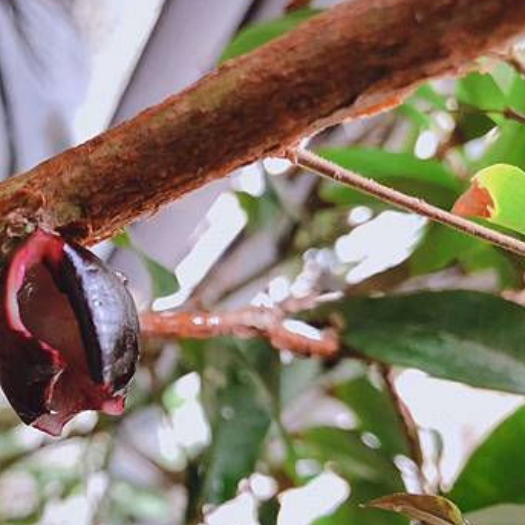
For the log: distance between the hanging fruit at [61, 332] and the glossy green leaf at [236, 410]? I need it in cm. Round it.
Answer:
In the real scene, the hanging fruit at [61, 332] and the glossy green leaf at [236, 410] are separated by 10 cm, point to point.
